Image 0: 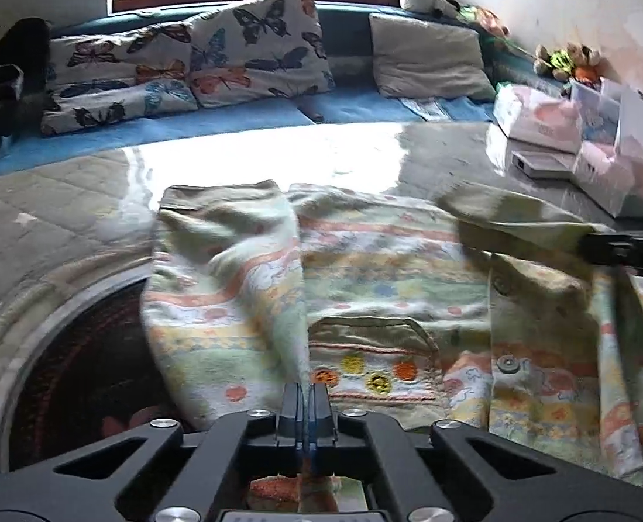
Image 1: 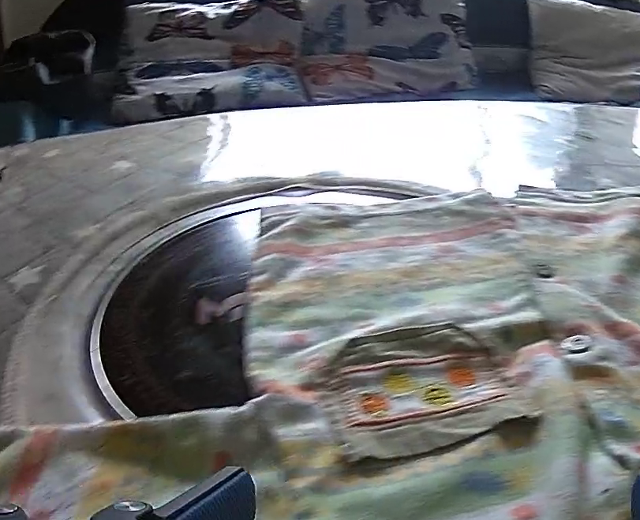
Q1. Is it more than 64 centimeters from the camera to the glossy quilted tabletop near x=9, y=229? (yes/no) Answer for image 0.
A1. no

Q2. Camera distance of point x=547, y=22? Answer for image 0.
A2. 182.5 centimeters.

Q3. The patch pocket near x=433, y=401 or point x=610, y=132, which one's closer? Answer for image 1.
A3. It's the patch pocket near x=433, y=401.

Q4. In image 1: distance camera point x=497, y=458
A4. 20.2 centimeters or so.

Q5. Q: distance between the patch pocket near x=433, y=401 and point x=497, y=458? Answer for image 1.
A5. That's roughly 4.4 centimeters.

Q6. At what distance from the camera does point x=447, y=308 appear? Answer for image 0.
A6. Approximately 26.0 centimeters.

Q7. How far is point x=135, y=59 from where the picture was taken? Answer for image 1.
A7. Roughly 177.6 centimeters from the viewpoint.

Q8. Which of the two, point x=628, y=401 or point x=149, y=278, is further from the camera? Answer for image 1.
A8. Point x=149, y=278.

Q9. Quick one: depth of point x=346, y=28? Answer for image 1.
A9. I'd estimate 183.2 centimeters.

